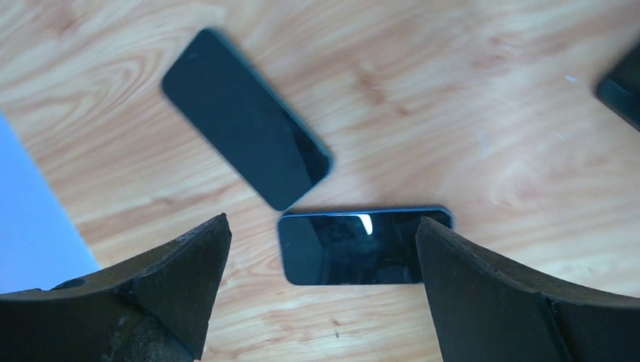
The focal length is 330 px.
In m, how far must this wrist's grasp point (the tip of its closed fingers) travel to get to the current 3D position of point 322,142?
0.127

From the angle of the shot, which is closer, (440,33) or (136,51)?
(440,33)

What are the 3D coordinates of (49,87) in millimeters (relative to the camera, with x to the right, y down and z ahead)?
(-245, -85, 286)

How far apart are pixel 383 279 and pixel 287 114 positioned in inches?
6.42

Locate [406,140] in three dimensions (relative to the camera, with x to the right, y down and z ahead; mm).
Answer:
(63, -34, 256)

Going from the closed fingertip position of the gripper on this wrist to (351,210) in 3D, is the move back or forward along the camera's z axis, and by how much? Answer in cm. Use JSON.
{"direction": "forward", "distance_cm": 13.0}

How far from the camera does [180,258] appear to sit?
9.8cm

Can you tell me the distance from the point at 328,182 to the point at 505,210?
14.4cm

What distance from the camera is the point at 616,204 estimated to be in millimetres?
247

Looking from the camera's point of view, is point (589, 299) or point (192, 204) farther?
point (192, 204)

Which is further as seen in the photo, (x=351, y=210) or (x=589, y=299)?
(x=351, y=210)

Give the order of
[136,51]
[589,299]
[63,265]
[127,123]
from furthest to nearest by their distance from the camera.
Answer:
[63,265]
[127,123]
[136,51]
[589,299]

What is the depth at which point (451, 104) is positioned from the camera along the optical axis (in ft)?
0.796

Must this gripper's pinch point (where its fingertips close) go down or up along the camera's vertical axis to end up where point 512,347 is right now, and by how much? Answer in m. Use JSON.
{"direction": "down", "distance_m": 0.020}

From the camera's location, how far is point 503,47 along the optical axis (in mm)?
227

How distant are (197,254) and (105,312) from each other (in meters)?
0.046

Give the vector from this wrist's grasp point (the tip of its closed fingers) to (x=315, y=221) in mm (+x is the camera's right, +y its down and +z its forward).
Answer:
(-8, 14, 128)

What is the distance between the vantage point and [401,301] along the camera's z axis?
30.0cm

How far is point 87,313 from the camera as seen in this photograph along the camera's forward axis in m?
0.059

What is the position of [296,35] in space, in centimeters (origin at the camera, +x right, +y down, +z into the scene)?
(-2.2, -11.1, 24.4)

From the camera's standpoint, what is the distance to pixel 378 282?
289mm

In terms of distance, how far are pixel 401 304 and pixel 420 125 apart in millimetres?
164

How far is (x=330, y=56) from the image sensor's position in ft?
0.803

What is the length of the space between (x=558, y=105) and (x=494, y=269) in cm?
20.5

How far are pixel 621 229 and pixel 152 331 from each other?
323mm

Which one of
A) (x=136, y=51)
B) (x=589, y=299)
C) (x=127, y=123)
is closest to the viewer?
(x=589, y=299)

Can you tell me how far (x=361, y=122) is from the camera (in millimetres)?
256
